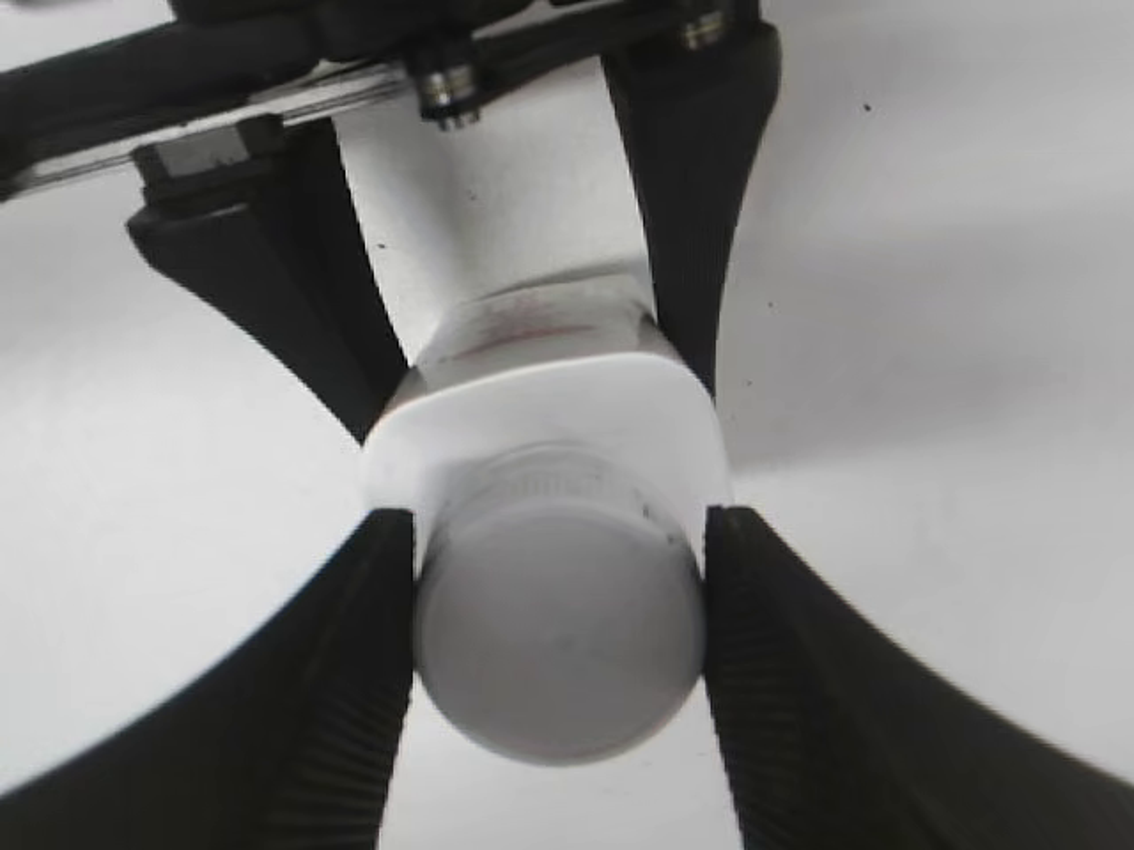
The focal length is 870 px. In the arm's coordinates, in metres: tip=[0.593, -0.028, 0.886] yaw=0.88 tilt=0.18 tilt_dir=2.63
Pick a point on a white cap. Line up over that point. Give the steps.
White cap: at (559, 643)
Going straight down, the gripper lands at: (562, 575)
Offset right in the image ≈ 0.000 m
Offset up in the image ≈ -0.003 m
Image right, in the arm's axes = (cos(yaw), sin(yaw)) = (cos(0.88), sin(0.88)) = (0.637, 0.771)
Image up, in the arm's axes = (-sin(yaw), cos(yaw)) = (-0.771, 0.637)
Move = offset right * image right + offset up * image up = 0.000 * (0.637, 0.771) + (-0.003) * (-0.771, 0.637) = (0.002, -0.002) m
Goal = tip + move = (0.593, -0.028) + (0.002, -0.002) = (0.595, -0.030) m
Distance to move = sqrt(0.002^2 + (-0.002)^2) = 0.003 m
Lined up to begin with (within 0.02 m)? 0.003 < 0.02, so yes
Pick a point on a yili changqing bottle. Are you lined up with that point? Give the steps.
Yili changqing bottle: at (551, 413)
Going straight down, the gripper lands at: (562, 575)
Offset right in the image ≈ -0.002 m
Offset up in the image ≈ 0.020 m
Image right, in the arm's axes = (cos(yaw), sin(yaw)) = (cos(0.88), sin(0.88)) = (0.637, 0.771)
Image up, in the arm's axes = (-sin(yaw), cos(yaw)) = (-0.771, 0.637)
Move = offset right * image right + offset up * image up = -0.002 * (0.637, 0.771) + 0.020 * (-0.771, 0.637) = (-0.017, 0.011) m
Goal = tip + move = (0.593, -0.028) + (-0.017, 0.011) = (0.576, -0.017) m
Distance to move = sqrt((-0.017)^2 + 0.011^2) = 0.02025 m
Lined up (within 0.02 m)? 0.02025 >= 0.02, so no
